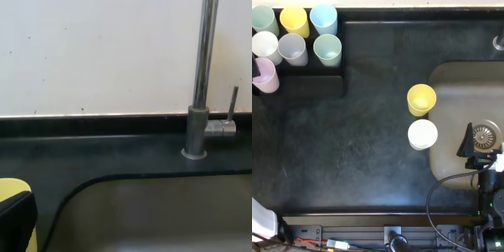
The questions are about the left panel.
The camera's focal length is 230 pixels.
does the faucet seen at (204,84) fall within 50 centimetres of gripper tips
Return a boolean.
True

